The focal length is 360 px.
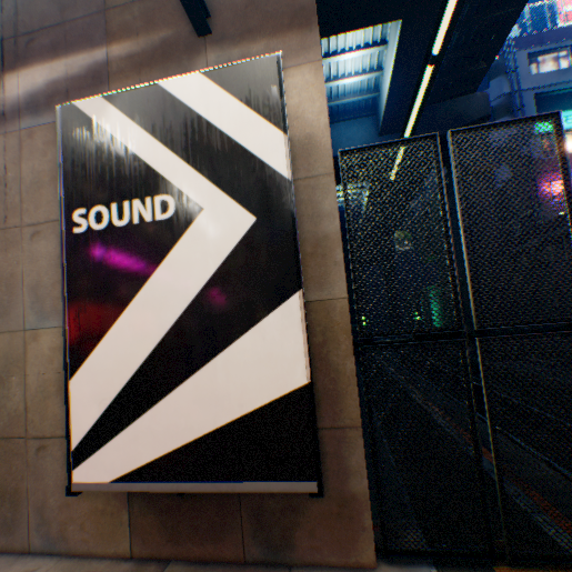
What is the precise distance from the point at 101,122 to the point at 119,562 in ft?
17.4

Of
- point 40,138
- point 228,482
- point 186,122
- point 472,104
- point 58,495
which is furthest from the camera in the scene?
point 472,104

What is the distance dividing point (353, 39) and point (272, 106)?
16086 mm

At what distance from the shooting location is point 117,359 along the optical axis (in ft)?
12.0

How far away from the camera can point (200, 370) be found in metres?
3.52

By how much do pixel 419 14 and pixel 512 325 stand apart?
13.2 m

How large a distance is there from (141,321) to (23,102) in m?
4.29

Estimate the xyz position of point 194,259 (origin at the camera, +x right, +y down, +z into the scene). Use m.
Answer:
(-0.96, -0.27, 3.65)

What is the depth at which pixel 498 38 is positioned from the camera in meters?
17.9

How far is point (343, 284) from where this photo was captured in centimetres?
426

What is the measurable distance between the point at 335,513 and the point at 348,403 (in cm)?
124

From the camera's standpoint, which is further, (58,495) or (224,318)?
(58,495)

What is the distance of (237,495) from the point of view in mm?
4170

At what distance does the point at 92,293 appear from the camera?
149 inches

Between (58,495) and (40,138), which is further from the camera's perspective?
(40,138)

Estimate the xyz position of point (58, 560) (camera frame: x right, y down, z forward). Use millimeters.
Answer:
(-2931, 3527, 4295)

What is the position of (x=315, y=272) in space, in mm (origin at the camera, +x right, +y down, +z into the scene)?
(348, -154, 4322)

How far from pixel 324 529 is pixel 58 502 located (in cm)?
353

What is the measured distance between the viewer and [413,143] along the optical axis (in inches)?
175

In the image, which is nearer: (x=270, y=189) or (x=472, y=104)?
(x=270, y=189)

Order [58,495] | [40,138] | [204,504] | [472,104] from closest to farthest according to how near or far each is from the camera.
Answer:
1. [204,504]
2. [58,495]
3. [40,138]
4. [472,104]

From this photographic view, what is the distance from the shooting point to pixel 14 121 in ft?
17.2

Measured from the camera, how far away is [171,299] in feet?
12.0
